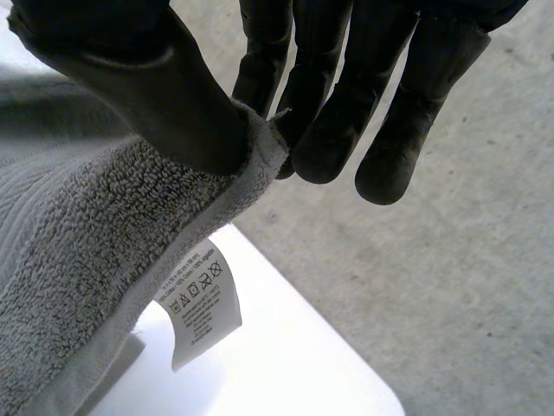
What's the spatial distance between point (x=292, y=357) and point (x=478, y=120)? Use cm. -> 49.4
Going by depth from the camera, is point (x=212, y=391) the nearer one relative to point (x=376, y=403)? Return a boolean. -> True
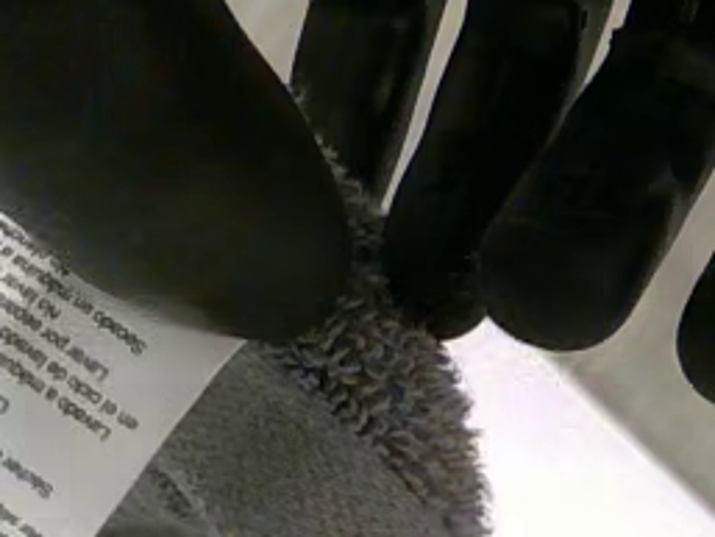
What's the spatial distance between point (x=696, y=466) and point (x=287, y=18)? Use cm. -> 50.9
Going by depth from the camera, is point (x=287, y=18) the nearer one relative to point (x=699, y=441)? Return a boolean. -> False
